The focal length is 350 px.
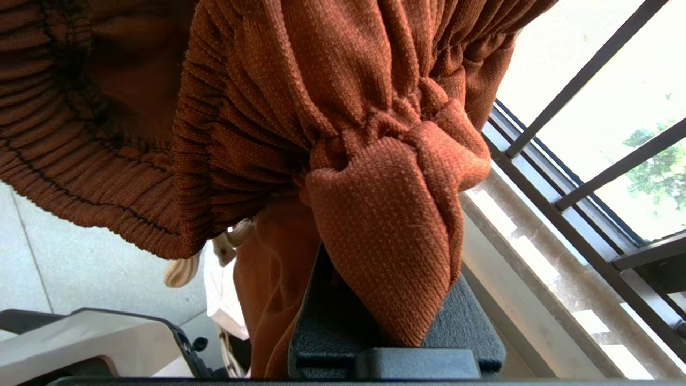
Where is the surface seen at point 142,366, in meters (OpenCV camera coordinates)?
(-0.329, 0.279, 0.555)

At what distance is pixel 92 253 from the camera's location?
0.88 meters

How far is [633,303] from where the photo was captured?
1.832ft

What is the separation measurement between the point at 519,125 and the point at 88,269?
1.05 m

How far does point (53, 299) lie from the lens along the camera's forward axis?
82.2cm

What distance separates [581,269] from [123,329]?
2.603 ft

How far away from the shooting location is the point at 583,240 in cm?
58.5

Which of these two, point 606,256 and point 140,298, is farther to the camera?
point 140,298

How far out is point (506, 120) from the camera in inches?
26.05

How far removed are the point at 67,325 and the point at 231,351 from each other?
0.31 metres

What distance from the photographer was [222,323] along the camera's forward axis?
0.51 m

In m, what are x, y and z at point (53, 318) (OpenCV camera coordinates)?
(-0.518, 0.219, 0.605)

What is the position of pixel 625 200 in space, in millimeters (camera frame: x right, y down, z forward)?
(468, 10, 573)

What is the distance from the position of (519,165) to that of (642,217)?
210 mm

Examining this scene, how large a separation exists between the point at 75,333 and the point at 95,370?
0.230 feet

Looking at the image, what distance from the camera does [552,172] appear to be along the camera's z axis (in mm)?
616

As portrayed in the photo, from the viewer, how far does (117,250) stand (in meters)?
0.89

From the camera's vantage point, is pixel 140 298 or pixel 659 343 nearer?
pixel 659 343

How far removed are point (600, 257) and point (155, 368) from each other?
0.76 m

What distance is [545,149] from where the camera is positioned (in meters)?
0.63
